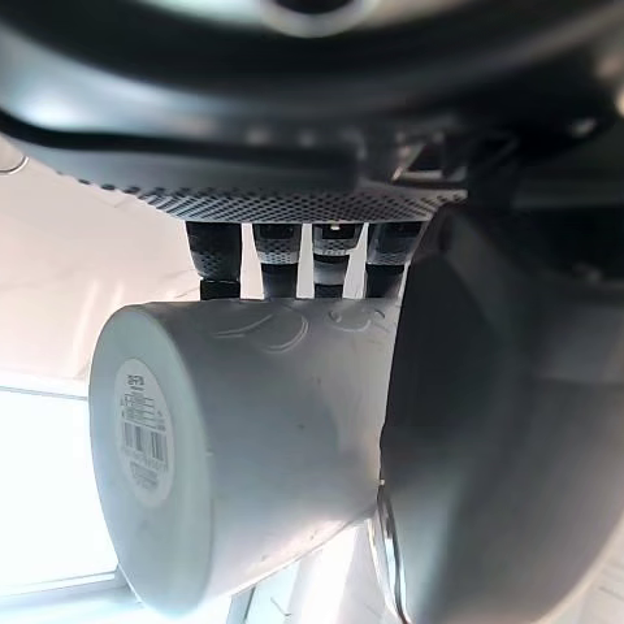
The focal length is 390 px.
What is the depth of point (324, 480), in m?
0.077
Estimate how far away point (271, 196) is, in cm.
6.6
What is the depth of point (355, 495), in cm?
8.0
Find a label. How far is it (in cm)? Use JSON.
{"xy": [141, 408], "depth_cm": 8.2}
